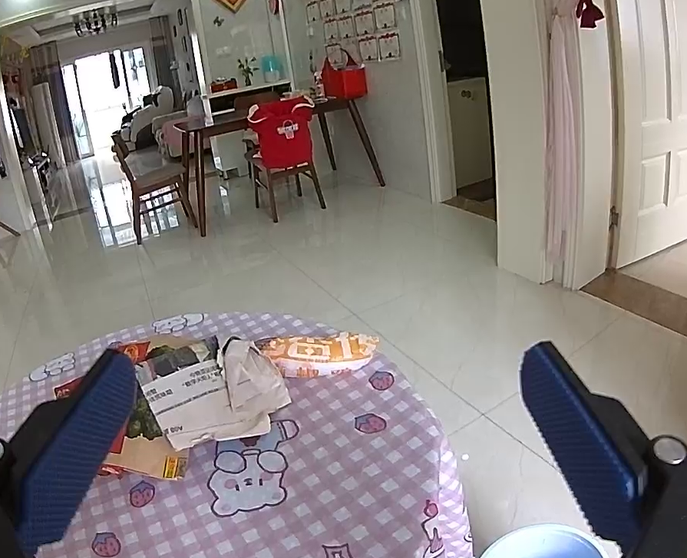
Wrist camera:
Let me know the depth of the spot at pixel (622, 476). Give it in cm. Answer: I'd estimate 7.3 cm.
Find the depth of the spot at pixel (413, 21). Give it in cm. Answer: Roughly 256.8 cm from the viewpoint.
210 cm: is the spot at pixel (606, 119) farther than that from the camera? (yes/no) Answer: No
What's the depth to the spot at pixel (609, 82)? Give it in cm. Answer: Close to 154.0 cm.
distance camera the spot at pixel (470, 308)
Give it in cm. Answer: Maybe 188.2 cm.
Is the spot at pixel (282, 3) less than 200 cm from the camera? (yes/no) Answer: No
